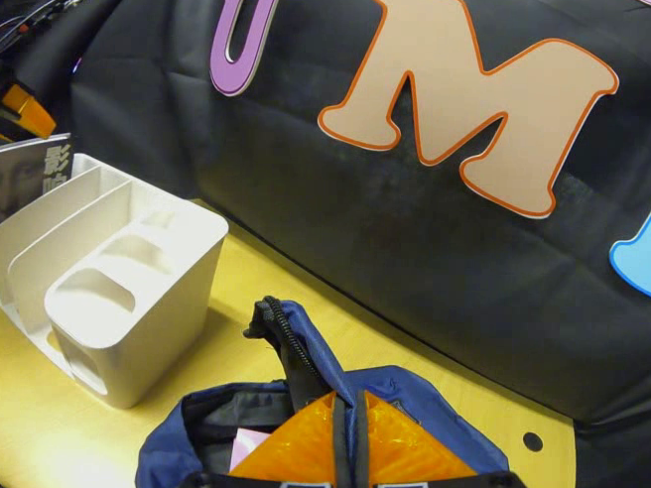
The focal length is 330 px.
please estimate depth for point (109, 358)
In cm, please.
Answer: 21.3 centimetres
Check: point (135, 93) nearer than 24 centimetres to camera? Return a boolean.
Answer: false
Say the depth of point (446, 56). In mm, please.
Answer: 325 millimetres
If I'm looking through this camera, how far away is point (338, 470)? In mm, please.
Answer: 72 millimetres
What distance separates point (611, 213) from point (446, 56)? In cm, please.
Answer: 33.0 centimetres
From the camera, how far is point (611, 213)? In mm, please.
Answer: 301 millimetres
